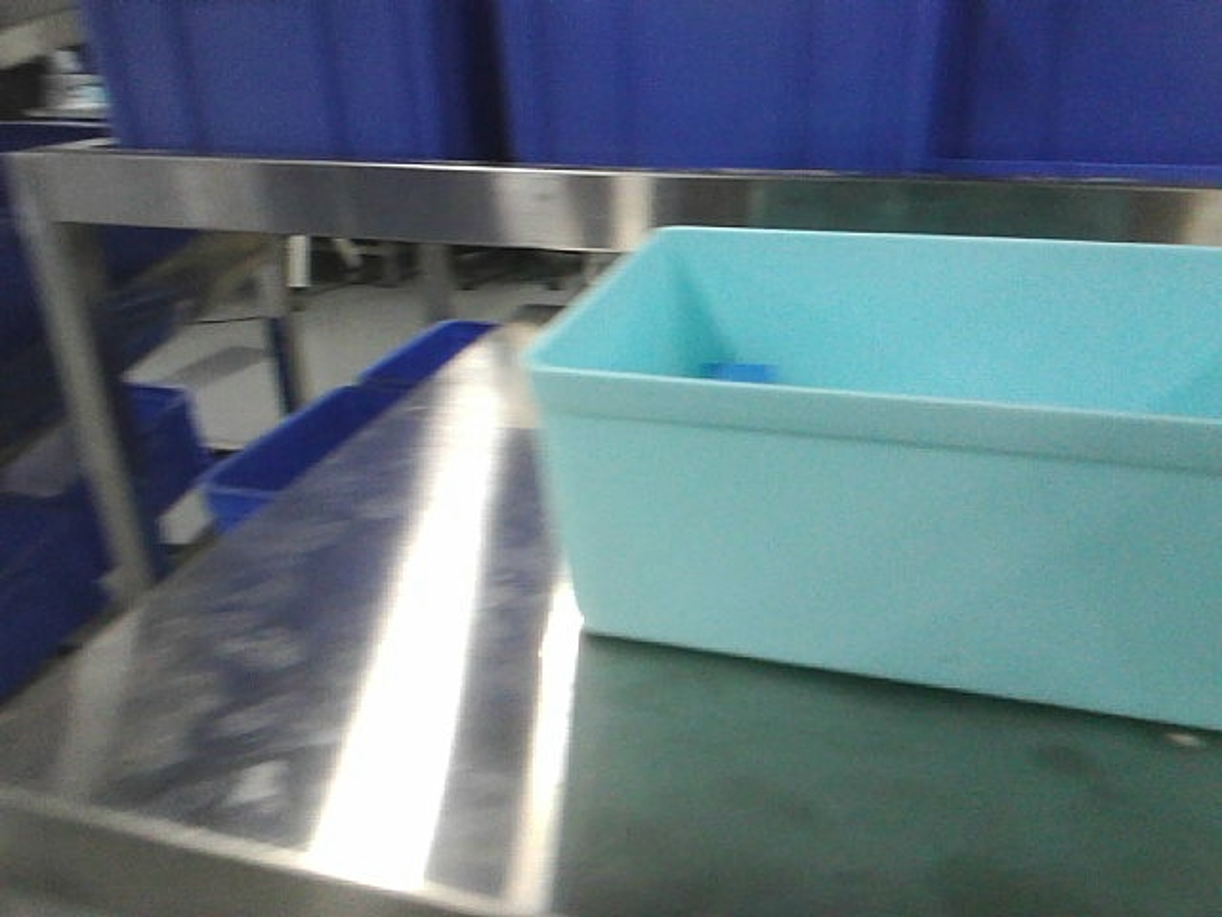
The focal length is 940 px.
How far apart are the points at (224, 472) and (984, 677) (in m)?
0.940
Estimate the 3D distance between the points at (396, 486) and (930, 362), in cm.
57.6
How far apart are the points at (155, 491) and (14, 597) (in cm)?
33.8
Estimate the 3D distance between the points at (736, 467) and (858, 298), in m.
0.231
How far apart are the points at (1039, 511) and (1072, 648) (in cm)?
4.6
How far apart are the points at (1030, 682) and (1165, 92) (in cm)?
64.7
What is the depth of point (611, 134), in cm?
74.4
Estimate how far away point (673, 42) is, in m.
0.713
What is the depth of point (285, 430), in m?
1.169
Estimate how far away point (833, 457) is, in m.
0.269
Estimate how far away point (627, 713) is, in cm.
32.5
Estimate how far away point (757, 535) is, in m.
0.286
